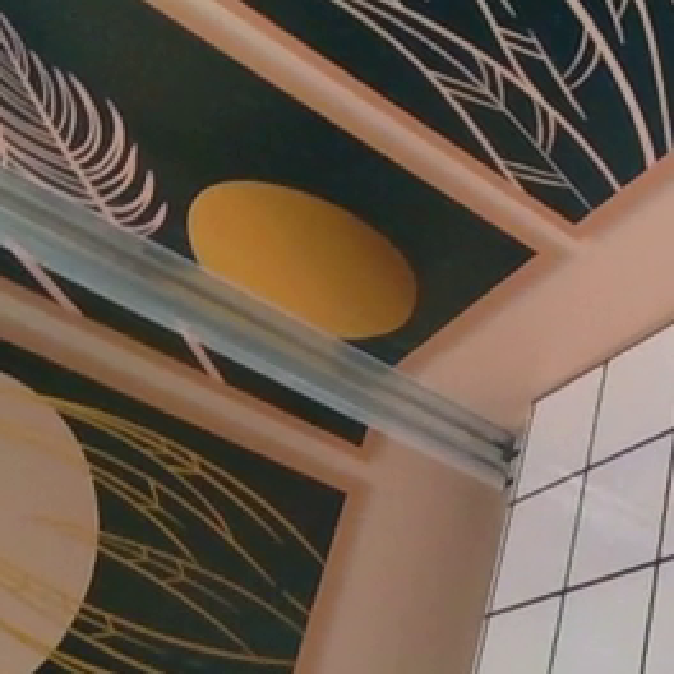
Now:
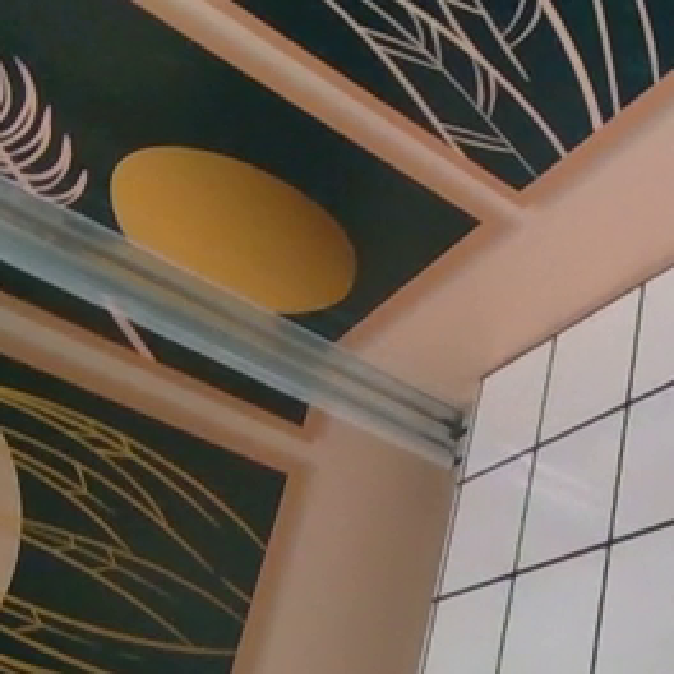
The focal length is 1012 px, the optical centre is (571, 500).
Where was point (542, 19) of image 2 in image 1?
[600, 63]
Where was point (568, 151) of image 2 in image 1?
[622, 186]
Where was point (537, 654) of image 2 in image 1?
[586, 669]
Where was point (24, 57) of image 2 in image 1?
[114, 99]
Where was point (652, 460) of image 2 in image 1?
out of view
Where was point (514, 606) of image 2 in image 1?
[564, 622]
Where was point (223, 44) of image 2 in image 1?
[299, 87]
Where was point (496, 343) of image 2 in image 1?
[548, 368]
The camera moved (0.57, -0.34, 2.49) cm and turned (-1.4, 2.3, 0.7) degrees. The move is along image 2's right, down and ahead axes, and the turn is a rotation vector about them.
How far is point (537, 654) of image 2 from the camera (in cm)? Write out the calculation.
In image 1: (586, 669)
Lens distortion: small
Corrected for the turn = (586, 669) rotated by (1.4, -2.3, -0.7) degrees = (547, 644)
Shift in x = 547 - 537 = 10 px
Pixels from centre = 547 - 571 = -24 px
Depth = (focal length * move right - pixels from centre * move ahead) / shift = (1012 * 0.57 - (-24) * 2.49) / 10 = (576.84 - (-59.76)) / 10 = 636.6 / 10 = 63.7 cm
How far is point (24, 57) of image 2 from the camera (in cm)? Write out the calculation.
In image 1: (114, 99)
Lens distortion: too large to triangulate
Depth: about 60.2 cm
